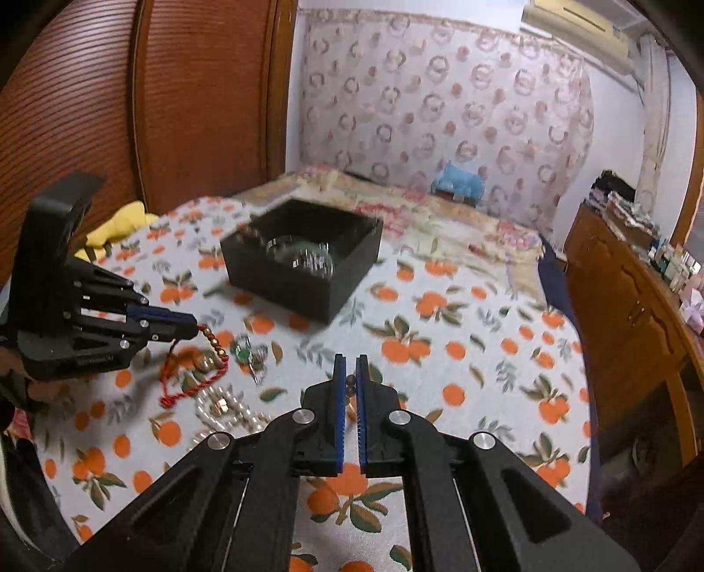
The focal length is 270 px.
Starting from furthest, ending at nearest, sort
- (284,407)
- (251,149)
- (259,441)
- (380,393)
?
(251,149)
(284,407)
(380,393)
(259,441)

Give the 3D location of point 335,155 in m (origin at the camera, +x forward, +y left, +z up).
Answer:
(2.072, 0.131, 1.192)

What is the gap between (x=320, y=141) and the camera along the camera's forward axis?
80.13 inches

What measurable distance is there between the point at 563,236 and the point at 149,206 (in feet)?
8.561

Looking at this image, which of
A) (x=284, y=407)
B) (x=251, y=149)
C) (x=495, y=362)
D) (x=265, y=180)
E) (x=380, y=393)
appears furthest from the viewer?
(x=265, y=180)

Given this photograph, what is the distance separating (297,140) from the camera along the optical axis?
2.095 metres

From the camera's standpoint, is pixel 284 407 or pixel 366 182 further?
pixel 366 182

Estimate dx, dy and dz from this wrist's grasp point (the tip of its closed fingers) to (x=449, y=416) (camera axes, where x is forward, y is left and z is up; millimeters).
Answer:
(60, -76, -57)

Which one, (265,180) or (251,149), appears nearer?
(251,149)

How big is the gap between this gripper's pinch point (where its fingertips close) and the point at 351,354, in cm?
10.1

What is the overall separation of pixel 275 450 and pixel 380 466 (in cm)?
3.0

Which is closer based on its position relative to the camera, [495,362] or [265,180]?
[495,362]

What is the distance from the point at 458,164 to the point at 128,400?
2181 mm

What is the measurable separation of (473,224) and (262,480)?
1337 millimetres

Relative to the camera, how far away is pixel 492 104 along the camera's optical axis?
1.365 metres

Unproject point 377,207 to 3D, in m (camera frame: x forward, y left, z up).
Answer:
(1.211, -0.124, 0.419)

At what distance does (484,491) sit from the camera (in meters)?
0.050

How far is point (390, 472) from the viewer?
0.069 meters

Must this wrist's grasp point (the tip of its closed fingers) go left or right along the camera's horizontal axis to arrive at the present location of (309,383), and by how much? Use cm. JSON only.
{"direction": "left", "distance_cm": 3.4}

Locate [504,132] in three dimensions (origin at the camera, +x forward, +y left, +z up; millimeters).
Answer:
(1451, -1106, 1182)

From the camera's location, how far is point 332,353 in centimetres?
22.7

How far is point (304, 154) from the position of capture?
2.164m

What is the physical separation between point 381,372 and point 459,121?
2.044 m

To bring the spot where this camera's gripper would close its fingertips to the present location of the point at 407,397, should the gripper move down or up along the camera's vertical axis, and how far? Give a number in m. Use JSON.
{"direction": "down", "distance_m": 0.043}

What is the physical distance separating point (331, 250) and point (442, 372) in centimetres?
19.6

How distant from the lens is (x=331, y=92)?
1.733 m

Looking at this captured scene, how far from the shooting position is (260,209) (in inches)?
16.59
